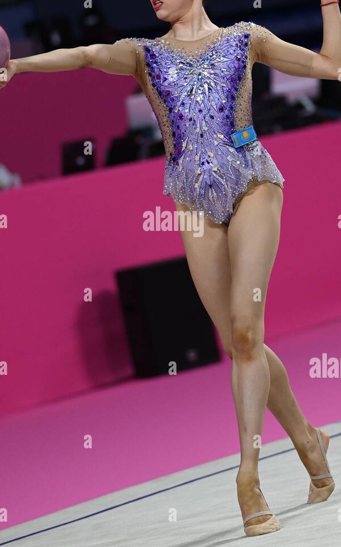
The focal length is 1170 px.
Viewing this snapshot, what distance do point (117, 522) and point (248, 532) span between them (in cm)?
78

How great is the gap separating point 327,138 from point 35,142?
282cm

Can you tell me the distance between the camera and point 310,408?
5.49 meters

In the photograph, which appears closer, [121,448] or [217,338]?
[121,448]

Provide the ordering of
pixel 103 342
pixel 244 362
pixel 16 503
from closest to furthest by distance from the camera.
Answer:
pixel 244 362 → pixel 16 503 → pixel 103 342

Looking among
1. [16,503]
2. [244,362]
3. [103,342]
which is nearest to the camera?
[244,362]

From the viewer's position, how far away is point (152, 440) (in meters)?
5.40

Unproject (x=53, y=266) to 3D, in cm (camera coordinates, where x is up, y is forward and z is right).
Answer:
(4, 664, -67)

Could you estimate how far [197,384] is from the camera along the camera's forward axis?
21.5 ft

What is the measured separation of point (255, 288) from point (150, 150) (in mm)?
5292

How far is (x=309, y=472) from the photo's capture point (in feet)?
12.3

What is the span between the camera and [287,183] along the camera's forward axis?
7.46m

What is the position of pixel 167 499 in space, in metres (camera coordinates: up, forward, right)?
(-0.81, 4.21, -0.01)

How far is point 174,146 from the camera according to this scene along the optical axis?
3.68 metres

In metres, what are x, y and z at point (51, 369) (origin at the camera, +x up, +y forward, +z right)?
(-0.54, 6.62, -0.67)

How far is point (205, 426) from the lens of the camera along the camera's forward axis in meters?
5.48

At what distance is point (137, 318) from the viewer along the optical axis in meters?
6.82

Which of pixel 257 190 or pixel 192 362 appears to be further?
pixel 192 362

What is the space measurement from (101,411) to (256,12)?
23.6 ft

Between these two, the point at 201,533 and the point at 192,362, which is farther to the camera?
the point at 192,362

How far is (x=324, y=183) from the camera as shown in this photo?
25.0ft

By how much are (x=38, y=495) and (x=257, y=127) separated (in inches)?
196

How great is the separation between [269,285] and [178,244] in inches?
26.1
